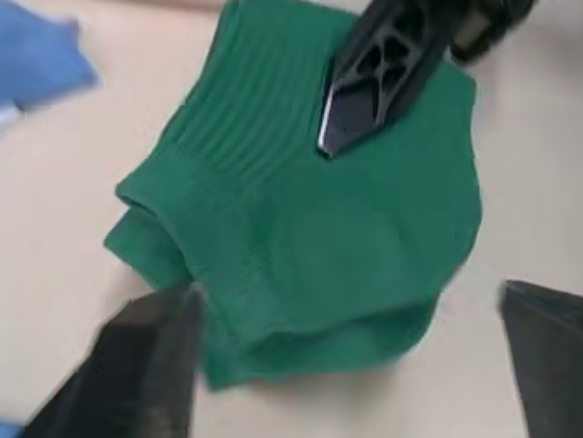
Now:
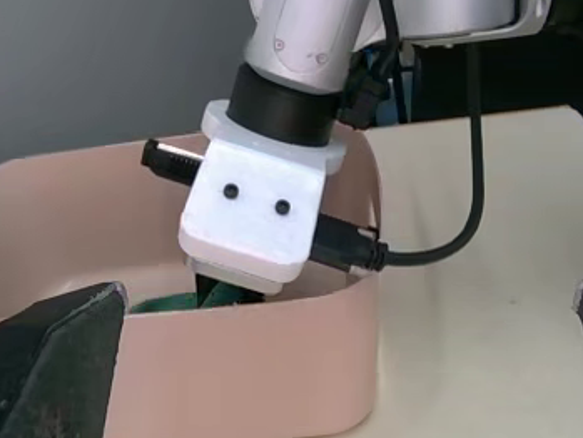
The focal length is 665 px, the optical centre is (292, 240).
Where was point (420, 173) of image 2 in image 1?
out of view
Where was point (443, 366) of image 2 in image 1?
hidden
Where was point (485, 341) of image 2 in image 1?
out of view
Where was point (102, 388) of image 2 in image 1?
on the gripper
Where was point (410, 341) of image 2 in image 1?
out of view
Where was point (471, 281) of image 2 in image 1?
out of view
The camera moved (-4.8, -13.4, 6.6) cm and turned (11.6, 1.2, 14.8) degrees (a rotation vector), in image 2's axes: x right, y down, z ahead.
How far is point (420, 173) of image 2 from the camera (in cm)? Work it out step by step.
Match in image 1: out of view, so can't triangulate
Depth by eye: about 50.1 cm
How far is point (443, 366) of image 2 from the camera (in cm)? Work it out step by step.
Match in image 1: hidden, so can't triangulate
Depth by eye: about 34.2 cm
